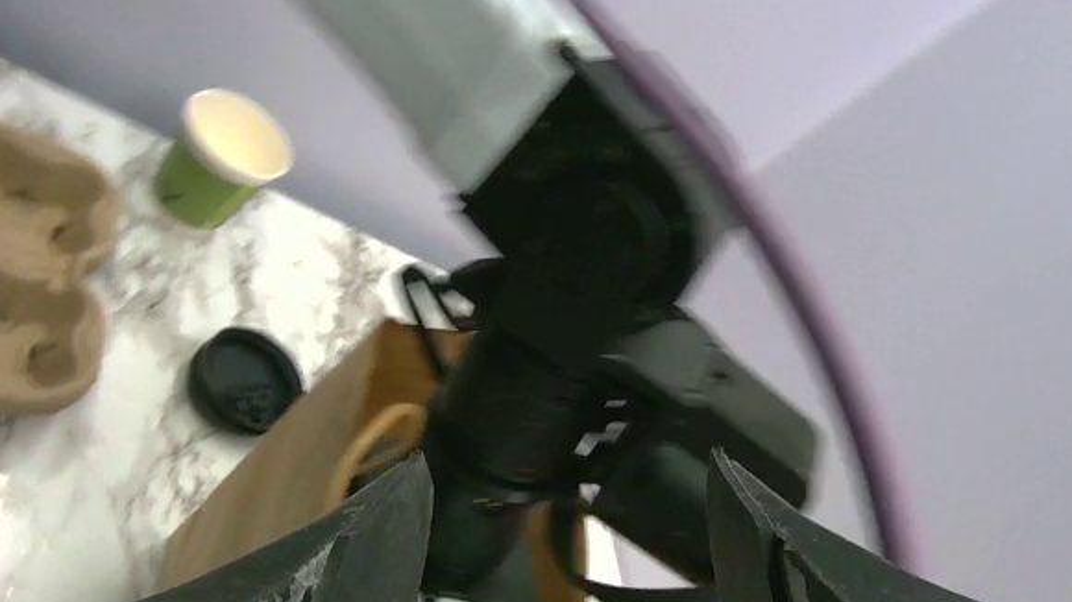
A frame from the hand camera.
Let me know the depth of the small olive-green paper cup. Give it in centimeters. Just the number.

60.2

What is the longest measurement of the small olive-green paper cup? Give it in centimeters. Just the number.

12.1

